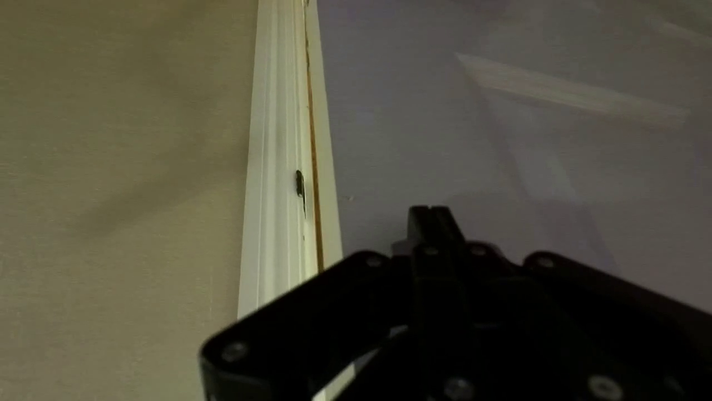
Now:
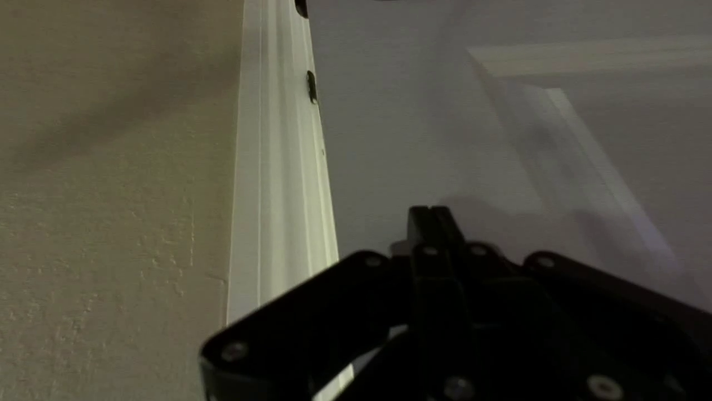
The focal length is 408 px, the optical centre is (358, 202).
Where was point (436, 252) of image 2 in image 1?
on the gripper
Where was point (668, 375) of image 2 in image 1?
on the gripper
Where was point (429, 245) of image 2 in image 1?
on the gripper
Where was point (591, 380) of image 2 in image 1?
on the gripper
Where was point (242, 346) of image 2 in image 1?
on the gripper
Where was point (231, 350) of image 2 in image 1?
on the gripper
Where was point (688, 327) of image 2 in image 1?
on the gripper
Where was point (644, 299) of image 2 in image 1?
on the gripper
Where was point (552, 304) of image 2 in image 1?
on the gripper
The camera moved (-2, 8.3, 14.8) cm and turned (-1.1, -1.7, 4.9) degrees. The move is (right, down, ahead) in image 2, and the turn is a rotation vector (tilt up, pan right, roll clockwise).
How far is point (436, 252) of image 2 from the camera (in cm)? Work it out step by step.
Same point in image 1: it moves with the camera, so can't triangulate
Estimated depth ≈ 12.8 cm
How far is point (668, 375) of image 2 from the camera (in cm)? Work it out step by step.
Same point in image 1: it moves with the camera, so can't triangulate
Estimated depth ≈ 9.2 cm
